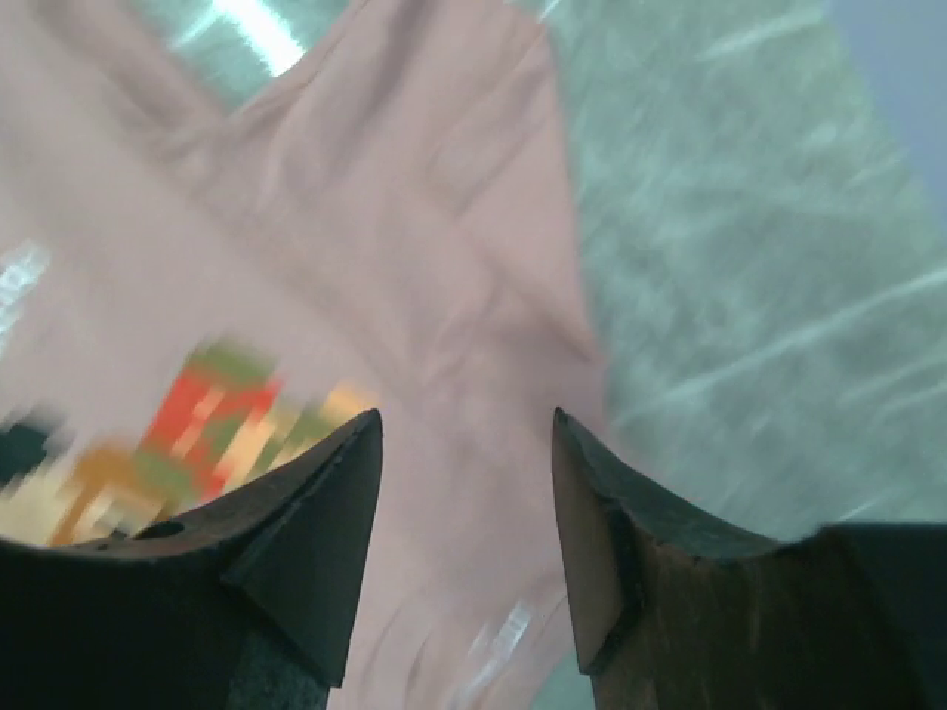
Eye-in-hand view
**Please report the distance between the fingertips and the t-shirt at 228,281. Measure in inches.**
6.5 inches

